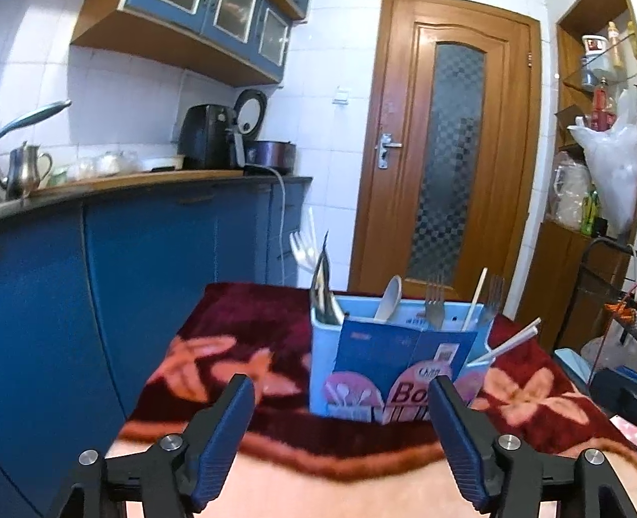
The z-distance from the camera to the light blue box at (x=402, y=366) is 0.250 meters.
For the white straw at (x=513, y=344) versus pixel (x=250, y=329), closer to the camera is the white straw at (x=513, y=344).
The camera is separated from the red flowered blanket at (x=230, y=356) by 0.361 meters.
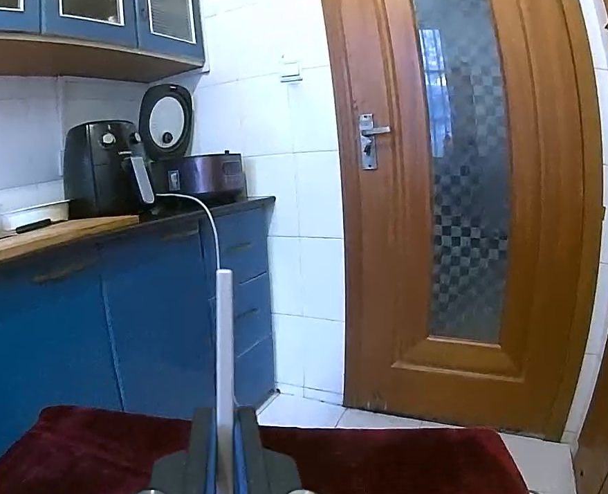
The z-distance from the camera to the dark red flowered cloth at (x=392, y=474) is 0.374 meters.
For the white chopstick at (x=224, y=355) versus the wooden door at (x=455, y=164), closer to the camera is the white chopstick.
The camera is separated from pixel (x=77, y=303) by 0.783 meters.
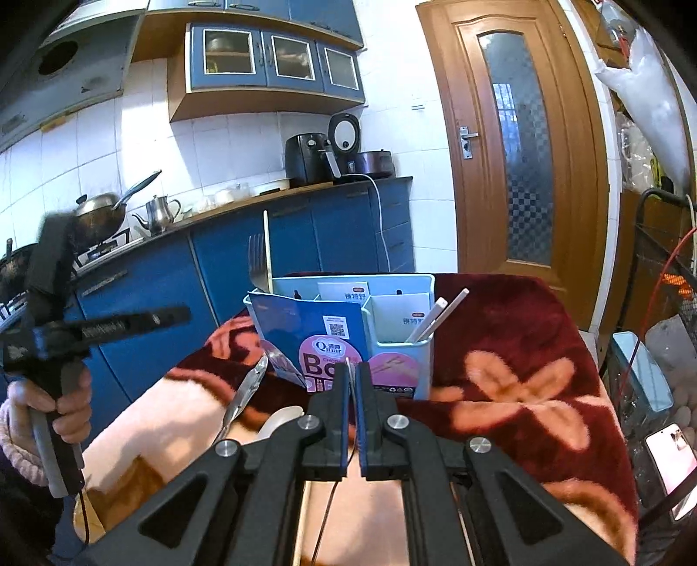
The z-distance from the camera to the dark red flowered blanket at (x=523, y=392) is 0.233 meters.
For the light blue utensil holder at (x=392, y=282) versus the wooden door at (x=519, y=153), closer to the camera is the light blue utensil holder.
The camera is separated from the metal utensil at (x=244, y=392) by 0.283 meters.
